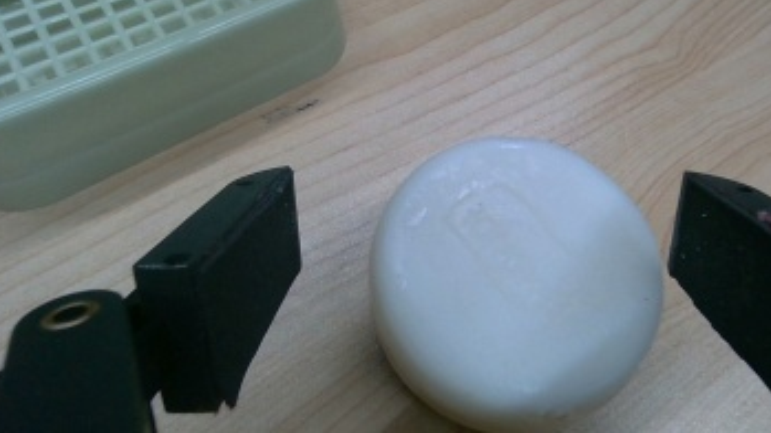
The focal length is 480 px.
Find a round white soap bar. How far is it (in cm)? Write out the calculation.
Pixel: (518, 272)
Edges: (372, 283), (661, 283)
Apparent span = 661 − 372 = 289 px
Actual span ≈ 6.2 cm
Depth = focal length × actual span ÷ apparent span = 480 × 6.2 ÷ 289 = 10.3 cm
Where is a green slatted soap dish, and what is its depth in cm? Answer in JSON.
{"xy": [133, 102], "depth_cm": 13.1}
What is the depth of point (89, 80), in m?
0.122
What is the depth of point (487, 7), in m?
0.191
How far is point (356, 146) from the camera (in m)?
0.154
